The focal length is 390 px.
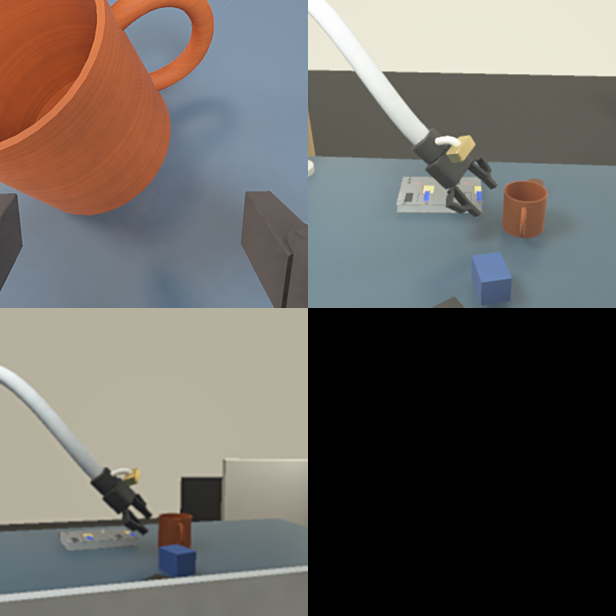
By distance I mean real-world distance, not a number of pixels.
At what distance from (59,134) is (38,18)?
0.283 feet

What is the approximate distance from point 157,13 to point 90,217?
0.427 ft

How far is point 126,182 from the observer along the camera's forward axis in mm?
183

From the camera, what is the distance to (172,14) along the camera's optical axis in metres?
0.237

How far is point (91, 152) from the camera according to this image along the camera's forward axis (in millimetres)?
150

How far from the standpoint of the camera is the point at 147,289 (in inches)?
7.13

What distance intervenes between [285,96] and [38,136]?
0.125 meters

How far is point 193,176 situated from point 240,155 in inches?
0.98

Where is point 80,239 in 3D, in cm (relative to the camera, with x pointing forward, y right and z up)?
(20.0, -3.8, -4.4)

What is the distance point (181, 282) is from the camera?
6.99 inches

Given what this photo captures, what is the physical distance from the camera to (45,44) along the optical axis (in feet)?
0.673

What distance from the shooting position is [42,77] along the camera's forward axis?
0.222 meters

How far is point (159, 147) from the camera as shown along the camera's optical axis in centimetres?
19.4

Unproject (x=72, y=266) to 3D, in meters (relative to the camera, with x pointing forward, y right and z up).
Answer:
(0.196, -0.041, -0.057)

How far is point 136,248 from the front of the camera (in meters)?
0.190

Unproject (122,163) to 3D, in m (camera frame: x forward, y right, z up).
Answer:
(0.170, -0.014, -0.004)
